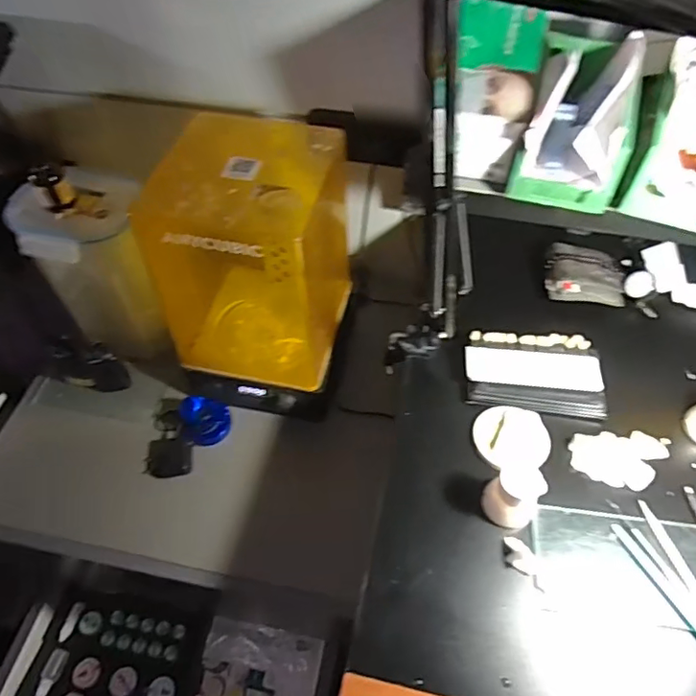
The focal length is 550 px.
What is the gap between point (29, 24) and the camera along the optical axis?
28.74 inches

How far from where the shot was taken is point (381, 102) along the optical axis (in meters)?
0.805

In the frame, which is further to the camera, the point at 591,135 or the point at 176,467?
the point at 176,467

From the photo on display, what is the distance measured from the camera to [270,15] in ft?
2.392

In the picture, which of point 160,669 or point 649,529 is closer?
point 649,529

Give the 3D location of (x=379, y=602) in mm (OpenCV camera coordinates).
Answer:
(30, 242, 522)

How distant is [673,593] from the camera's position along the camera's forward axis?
0.521 metres

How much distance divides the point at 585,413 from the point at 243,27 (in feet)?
2.160

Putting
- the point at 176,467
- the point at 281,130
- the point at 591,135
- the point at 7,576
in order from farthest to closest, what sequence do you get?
the point at 7,576 > the point at 176,467 > the point at 281,130 > the point at 591,135

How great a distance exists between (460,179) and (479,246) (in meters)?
0.186

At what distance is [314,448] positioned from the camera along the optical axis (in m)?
0.899

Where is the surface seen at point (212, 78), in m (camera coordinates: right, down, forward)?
(-0.194, -0.387, 0.788)

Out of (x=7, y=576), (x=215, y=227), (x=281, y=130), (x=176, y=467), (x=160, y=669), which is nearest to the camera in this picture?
(x=215, y=227)

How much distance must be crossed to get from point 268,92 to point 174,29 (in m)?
0.145

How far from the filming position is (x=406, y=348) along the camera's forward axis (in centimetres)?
69.6

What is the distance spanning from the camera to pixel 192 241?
595 millimetres

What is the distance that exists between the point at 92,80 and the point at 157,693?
0.950 meters

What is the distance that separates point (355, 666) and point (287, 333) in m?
0.470

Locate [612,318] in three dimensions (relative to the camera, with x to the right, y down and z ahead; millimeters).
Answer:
(361, -40, 751)

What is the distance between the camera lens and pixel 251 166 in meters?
0.642

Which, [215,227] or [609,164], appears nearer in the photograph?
[609,164]

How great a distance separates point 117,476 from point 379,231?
549mm

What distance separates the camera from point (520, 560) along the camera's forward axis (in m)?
0.531
